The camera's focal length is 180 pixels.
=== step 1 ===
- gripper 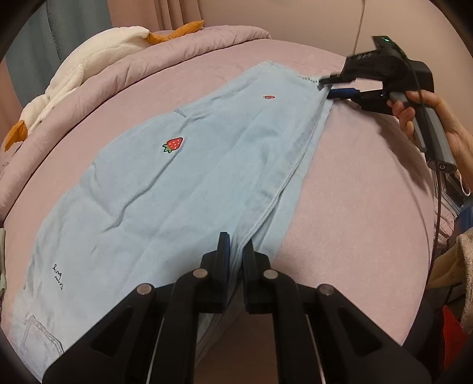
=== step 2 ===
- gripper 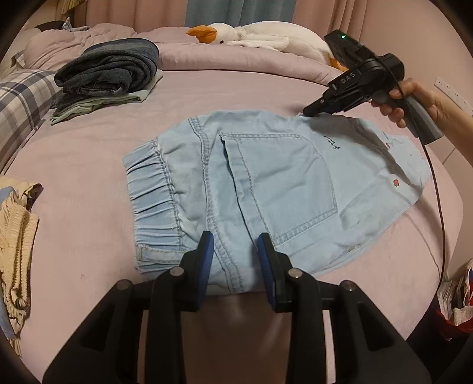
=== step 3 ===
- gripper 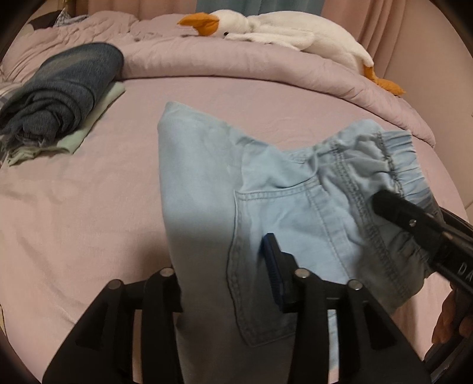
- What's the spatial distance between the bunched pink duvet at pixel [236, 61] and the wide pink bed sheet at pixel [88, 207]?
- 345 mm
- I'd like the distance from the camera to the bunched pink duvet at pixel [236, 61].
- 290 mm
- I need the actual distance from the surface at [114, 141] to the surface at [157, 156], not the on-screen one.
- 72 mm
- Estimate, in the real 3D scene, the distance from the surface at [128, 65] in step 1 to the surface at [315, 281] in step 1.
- 558 mm
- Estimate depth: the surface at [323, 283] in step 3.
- 68 mm
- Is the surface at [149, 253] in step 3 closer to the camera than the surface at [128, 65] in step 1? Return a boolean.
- true
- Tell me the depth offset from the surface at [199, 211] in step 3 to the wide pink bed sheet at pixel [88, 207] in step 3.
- 26 mm
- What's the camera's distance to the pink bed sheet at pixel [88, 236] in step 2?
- 107 mm
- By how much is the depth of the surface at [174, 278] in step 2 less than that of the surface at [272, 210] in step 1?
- 66 mm
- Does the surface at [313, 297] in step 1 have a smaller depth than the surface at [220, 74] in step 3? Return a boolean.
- true
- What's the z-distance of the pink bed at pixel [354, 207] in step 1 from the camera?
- 132 mm
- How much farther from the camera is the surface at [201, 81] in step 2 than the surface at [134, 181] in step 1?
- 189 mm
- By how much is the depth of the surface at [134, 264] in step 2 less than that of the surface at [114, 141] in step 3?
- 74 mm
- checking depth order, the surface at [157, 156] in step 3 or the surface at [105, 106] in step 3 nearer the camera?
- the surface at [157, 156] in step 3
